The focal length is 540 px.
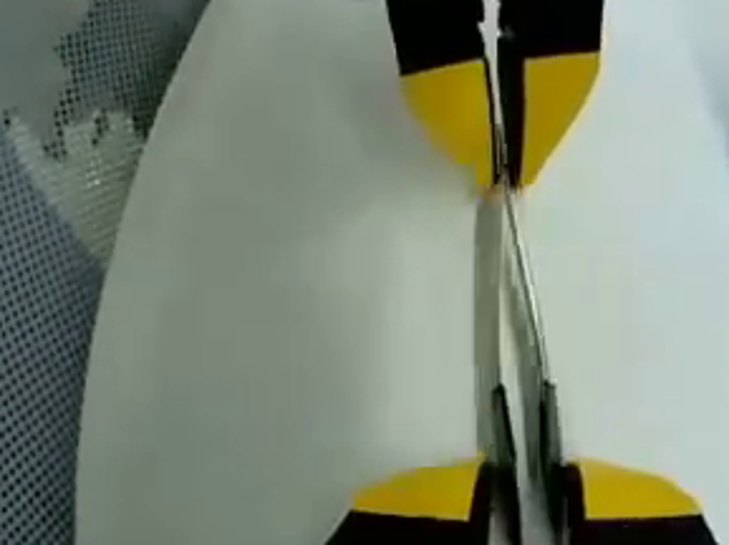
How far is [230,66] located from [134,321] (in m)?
0.107

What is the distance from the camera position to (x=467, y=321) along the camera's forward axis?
142 millimetres

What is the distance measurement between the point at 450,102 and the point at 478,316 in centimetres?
5.7

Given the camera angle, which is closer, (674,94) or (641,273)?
(641,273)

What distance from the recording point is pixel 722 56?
0.159 m

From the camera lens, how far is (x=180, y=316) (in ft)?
0.531

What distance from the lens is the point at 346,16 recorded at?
0.204m

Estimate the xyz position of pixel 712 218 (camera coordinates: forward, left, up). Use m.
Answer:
(0.136, -0.104, 0.015)

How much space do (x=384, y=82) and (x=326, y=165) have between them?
3.9cm

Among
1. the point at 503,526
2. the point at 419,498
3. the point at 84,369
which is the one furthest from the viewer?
the point at 84,369

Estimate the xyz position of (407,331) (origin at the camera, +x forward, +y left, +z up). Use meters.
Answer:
(0.144, -0.011, -0.016)

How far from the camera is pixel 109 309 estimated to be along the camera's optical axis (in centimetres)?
16.9

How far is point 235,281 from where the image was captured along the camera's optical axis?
6.40 inches

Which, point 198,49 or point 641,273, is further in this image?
point 198,49

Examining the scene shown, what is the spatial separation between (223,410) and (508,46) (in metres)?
0.125

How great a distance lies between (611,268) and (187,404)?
129 millimetres

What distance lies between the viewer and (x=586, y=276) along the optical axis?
13.9 centimetres

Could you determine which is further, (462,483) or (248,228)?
(248,228)

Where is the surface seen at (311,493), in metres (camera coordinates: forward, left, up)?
(0.132, 0.017, -0.057)

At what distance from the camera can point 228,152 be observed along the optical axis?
0.185m

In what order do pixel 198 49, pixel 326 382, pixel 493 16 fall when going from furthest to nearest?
pixel 198 49, pixel 493 16, pixel 326 382

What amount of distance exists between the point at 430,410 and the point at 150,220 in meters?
0.116

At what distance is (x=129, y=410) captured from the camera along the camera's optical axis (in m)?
0.153
